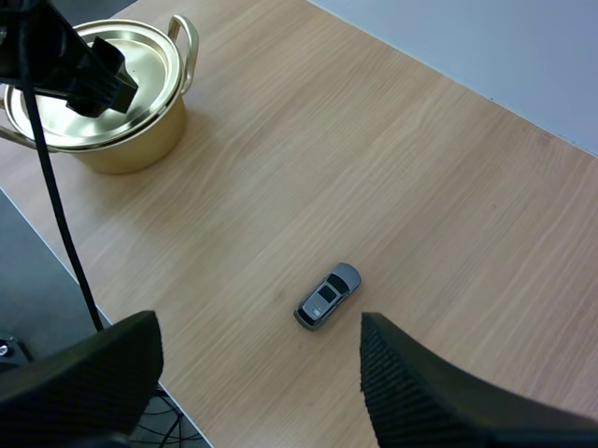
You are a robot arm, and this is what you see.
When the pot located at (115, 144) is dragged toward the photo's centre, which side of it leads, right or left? Right
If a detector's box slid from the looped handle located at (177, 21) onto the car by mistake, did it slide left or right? Right
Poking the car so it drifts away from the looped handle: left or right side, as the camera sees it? Left
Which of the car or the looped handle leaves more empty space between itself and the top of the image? The car
